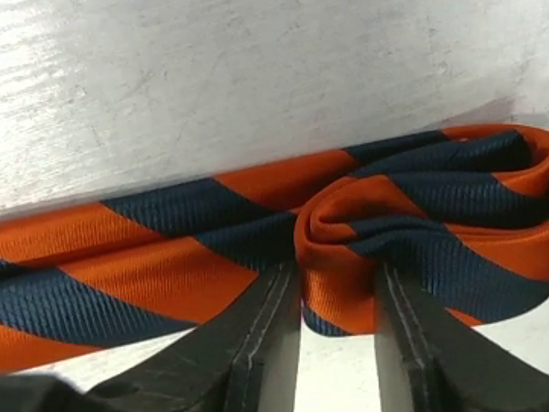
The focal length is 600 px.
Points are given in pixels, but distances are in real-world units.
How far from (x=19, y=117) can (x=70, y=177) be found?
0.02 metres

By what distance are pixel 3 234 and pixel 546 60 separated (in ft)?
0.46

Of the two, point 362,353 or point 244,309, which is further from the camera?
point 362,353

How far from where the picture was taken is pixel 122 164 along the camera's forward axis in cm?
14.1

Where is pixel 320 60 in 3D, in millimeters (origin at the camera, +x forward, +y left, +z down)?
(136, -11, -33)

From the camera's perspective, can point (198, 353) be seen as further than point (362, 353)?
No

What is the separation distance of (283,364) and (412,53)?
0.255 feet

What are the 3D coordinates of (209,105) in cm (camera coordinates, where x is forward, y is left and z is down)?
(13.7, 1.4, -2.3)

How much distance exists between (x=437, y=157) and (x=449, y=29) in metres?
0.03

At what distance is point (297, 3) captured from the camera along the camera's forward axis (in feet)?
0.41

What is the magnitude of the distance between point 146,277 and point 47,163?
0.04 meters

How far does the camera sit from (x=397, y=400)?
0.322ft

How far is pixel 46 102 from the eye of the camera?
0.13 m

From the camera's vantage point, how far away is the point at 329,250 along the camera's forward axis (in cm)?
13.7

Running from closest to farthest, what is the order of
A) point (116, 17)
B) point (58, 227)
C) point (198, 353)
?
point (198, 353), point (116, 17), point (58, 227)

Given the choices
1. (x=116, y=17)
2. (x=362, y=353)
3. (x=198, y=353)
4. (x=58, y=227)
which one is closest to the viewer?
(x=198, y=353)

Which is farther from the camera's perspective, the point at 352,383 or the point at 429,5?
the point at 352,383

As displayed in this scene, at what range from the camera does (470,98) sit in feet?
0.50

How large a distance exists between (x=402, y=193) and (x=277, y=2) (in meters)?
0.05

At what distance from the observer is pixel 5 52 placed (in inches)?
4.72

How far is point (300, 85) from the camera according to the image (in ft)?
0.46

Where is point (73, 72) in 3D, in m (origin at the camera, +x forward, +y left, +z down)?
(0.125, 0.040, -0.027)

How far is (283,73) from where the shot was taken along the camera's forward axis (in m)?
0.14
